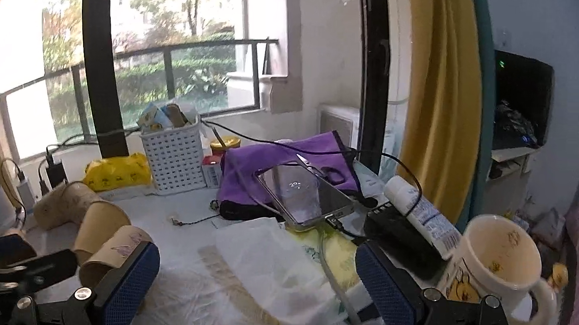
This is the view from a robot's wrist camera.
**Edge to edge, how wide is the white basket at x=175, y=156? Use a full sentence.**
The span of the white basket at x=175, y=156 from edge to edge is 3.7 inches.

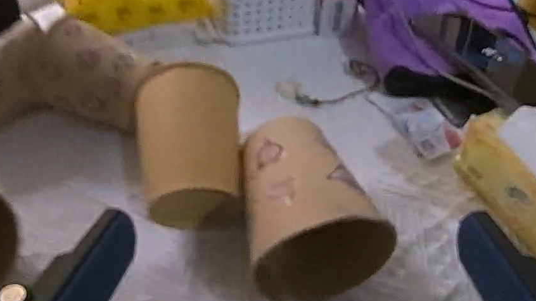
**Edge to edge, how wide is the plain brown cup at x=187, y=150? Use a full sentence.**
The span of the plain brown cup at x=187, y=150 from edge to edge is 2.3 inches.

